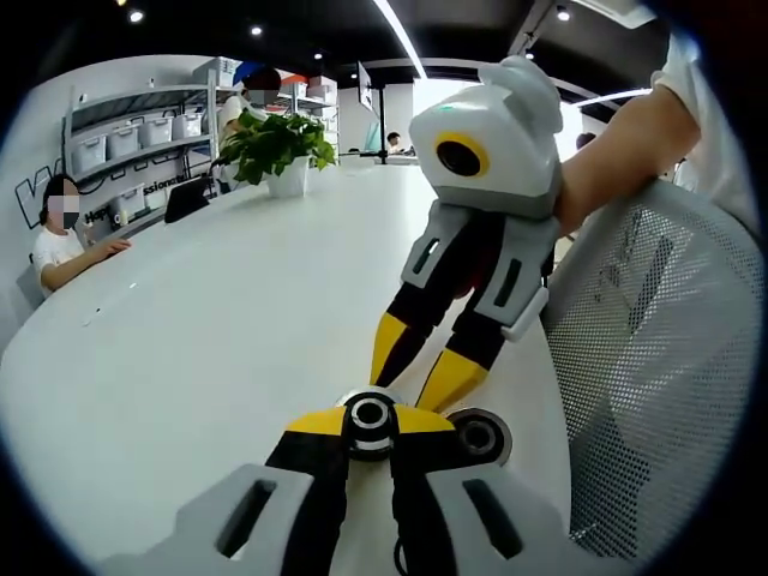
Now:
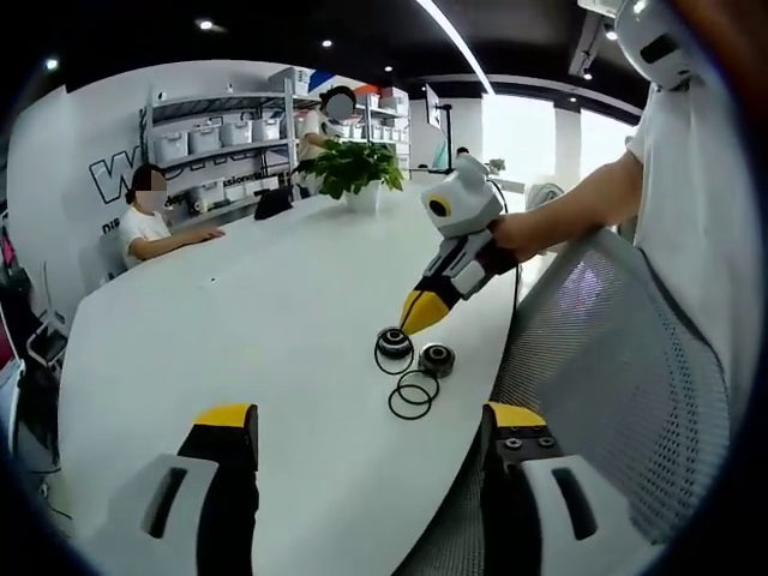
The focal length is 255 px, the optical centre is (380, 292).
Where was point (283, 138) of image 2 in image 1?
[205, 134]
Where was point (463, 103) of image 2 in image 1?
[395, 89]
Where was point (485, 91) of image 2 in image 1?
[417, 76]
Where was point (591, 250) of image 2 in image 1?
[647, 210]
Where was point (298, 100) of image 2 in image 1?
[221, 92]
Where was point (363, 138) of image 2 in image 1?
hidden
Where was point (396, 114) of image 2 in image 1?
[324, 103]
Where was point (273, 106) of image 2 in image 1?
[195, 101]
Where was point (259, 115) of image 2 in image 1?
[181, 112]
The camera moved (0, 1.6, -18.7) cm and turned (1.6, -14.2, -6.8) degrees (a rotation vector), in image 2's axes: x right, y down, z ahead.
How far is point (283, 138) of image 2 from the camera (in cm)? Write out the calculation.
Same point in image 1: (205, 134)
Lens distortion: too large to triangulate
Depth by eye ≈ 226.8 cm
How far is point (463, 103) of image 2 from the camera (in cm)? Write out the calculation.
Same point in image 1: (395, 89)
Lens distortion: too large to triangulate
Depth by eye ≈ 398.0 cm
